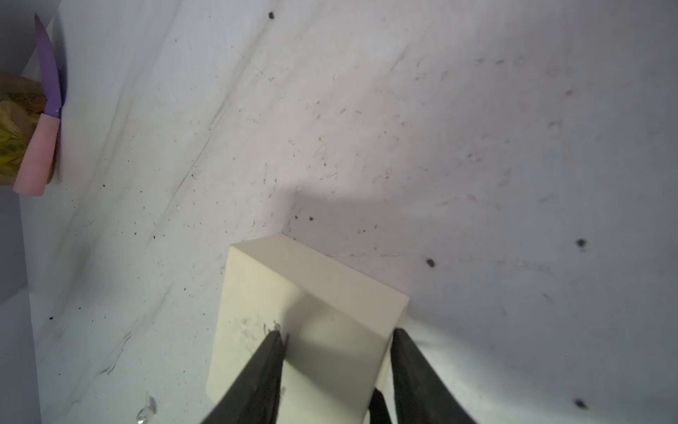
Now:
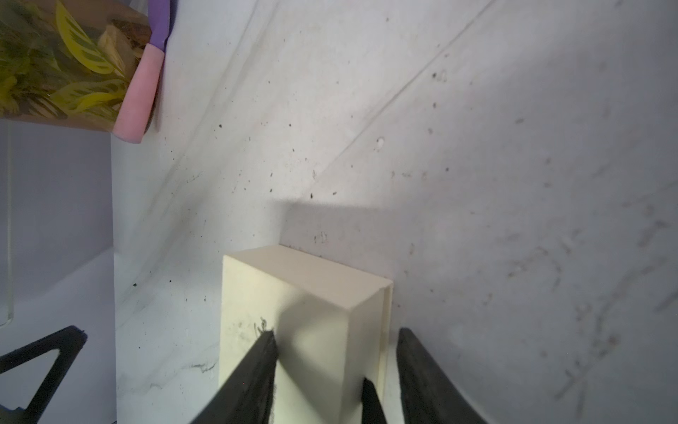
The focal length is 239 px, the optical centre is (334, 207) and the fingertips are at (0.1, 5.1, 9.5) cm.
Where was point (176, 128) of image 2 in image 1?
[75, 181]
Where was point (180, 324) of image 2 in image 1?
[90, 341]
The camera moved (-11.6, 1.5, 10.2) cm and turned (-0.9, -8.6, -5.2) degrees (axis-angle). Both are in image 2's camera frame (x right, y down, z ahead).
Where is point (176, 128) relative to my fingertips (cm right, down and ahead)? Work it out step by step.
Match in image 1: (75, 181)
Lens distortion: small, but non-square pixels can throw off triangulation
Depth by eye: about 25.4 cm
Right of the camera: about -16.9 cm
Down from the camera: about -7.8 cm
Offset = (right, down, depth) - fingertips = (-16.9, -7.8, 25.4) - (0.1, 5.1, 9.5) = (-17.0, -12.9, 15.9) cm
Would the fingertips close on that exact spot? no
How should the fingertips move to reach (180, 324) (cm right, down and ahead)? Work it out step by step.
Match in image 1: (90, 341)
Lens distortion: small
Corrected for the turn = (90, 341) rotated by (0.9, 8.6, 5.2) degrees = (146, 302)
Disparity in x = 146 - 180 = -34 px
Pixels from centre = 146 - 334 = -188 px
Depth = (focal length * move right - pixels from centre * move ahead) / disparity = (239 * (-11.6) - (-188) * 10.2) / (-34) = (-2772.4 - (-1917.6)) / (-34) = -854.8 / (-34) = 25.1 cm
Right of the camera: about -16.3 cm
Down from the camera: about 11.4 cm
Offset = (right, down, depth) - fingertips = (-16.3, 11.4, 25.1) - (0.1, 5.1, 9.5) = (-16.4, 6.3, 15.6) cm
Would the fingertips close on that exact spot? no
